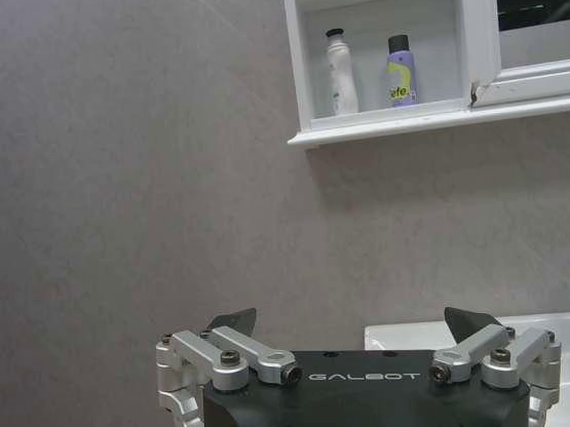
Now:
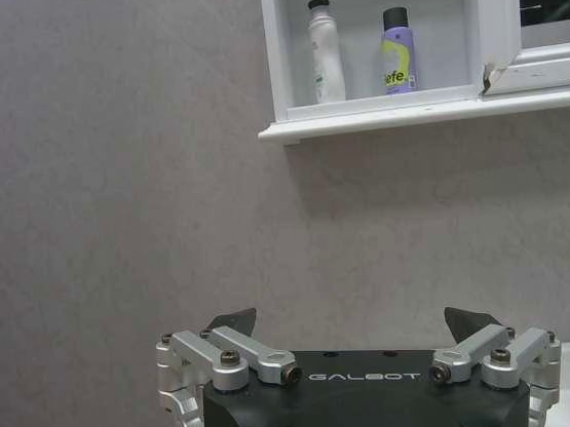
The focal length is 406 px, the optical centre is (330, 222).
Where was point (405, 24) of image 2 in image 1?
[406, 48]
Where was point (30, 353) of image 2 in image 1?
[85, 333]
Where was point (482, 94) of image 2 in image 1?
[470, 106]
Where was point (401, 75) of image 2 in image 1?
[404, 90]
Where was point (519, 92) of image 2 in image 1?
[500, 104]
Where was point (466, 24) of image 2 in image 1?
[458, 46]
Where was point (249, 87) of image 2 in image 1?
[275, 101]
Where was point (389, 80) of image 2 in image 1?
[394, 95]
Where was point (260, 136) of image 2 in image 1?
[288, 143]
